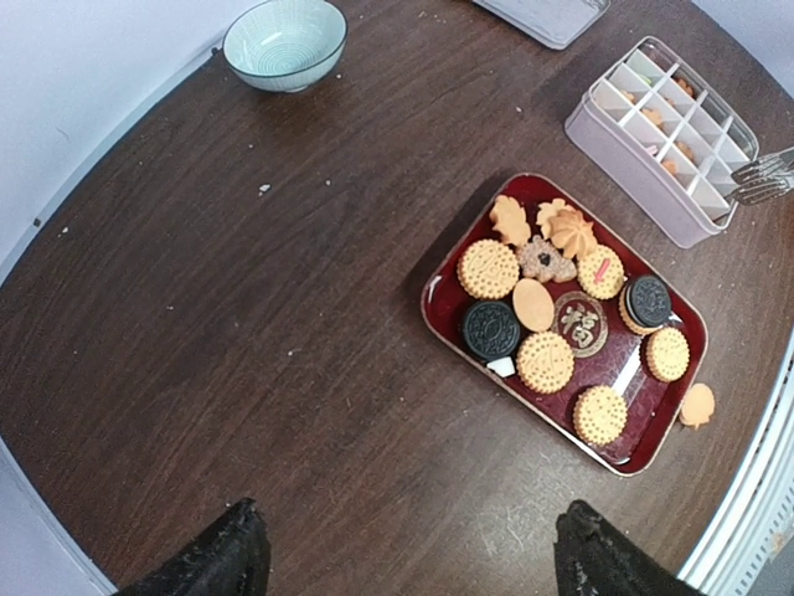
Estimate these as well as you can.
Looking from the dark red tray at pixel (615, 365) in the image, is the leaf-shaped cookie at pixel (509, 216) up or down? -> up
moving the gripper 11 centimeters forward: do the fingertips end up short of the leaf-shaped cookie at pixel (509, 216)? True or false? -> True
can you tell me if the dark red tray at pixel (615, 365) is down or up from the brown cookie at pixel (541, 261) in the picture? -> down
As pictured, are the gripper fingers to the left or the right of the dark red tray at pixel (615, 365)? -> left
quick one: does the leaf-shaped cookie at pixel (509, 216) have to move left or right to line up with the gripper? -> left
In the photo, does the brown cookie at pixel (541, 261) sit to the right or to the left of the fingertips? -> right
